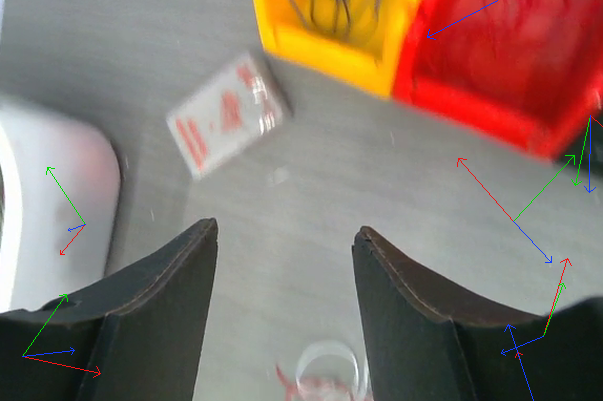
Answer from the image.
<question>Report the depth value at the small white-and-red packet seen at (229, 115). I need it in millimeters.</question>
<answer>378mm from the camera.</answer>
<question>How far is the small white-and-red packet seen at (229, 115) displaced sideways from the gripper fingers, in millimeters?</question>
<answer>55mm to the left or so.</answer>
